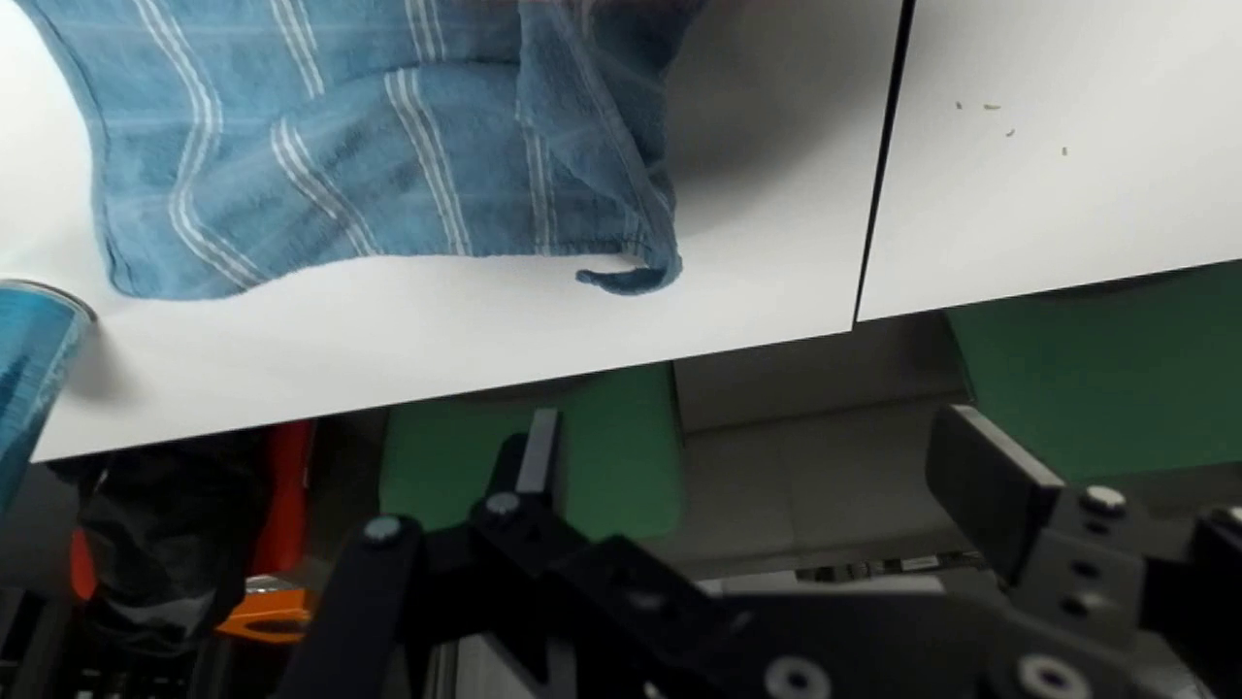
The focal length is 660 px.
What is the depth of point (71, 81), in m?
0.318
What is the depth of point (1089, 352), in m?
0.879
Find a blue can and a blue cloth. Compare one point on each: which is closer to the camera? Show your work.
Blue can: pixel (45, 316), depth ≈ 44.1 cm
Blue cloth: pixel (321, 129), depth ≈ 30.1 cm
Compare the depths: 30.1 < 44.1
Closer to the camera: blue cloth
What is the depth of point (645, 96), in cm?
29.9
